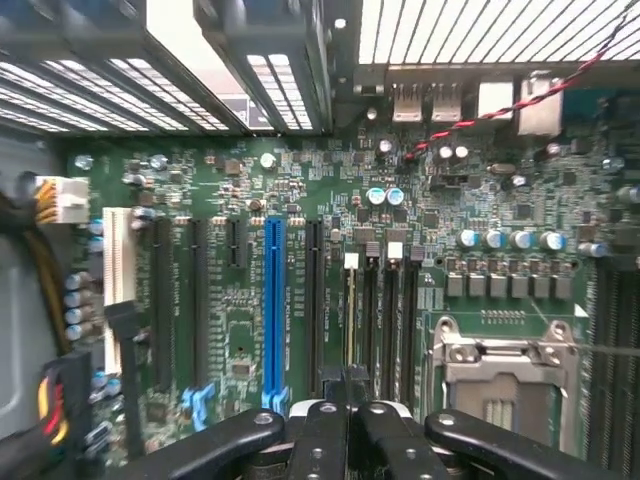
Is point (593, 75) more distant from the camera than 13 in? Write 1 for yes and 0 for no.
0
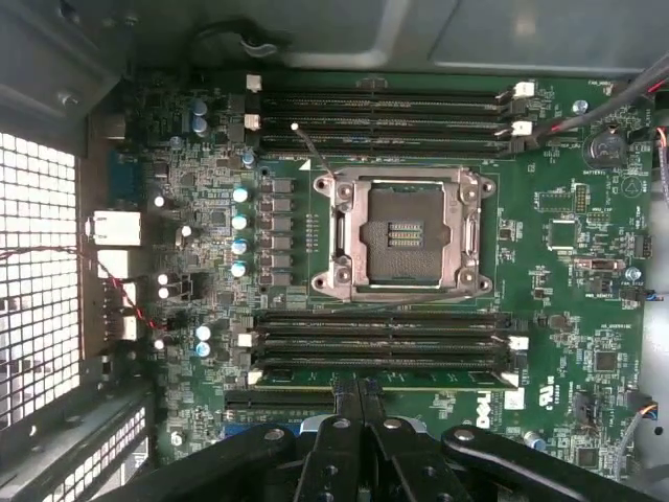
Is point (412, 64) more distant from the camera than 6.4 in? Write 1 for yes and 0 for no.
1
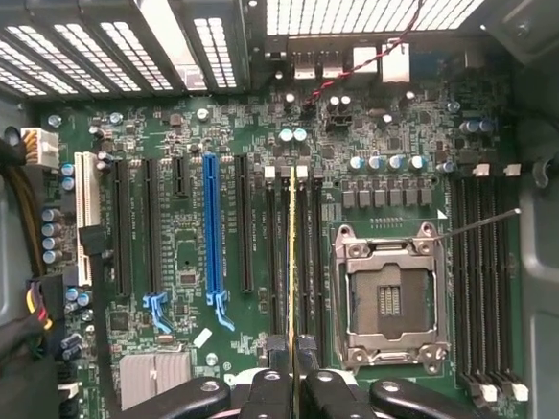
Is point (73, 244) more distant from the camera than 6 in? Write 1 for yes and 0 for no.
1
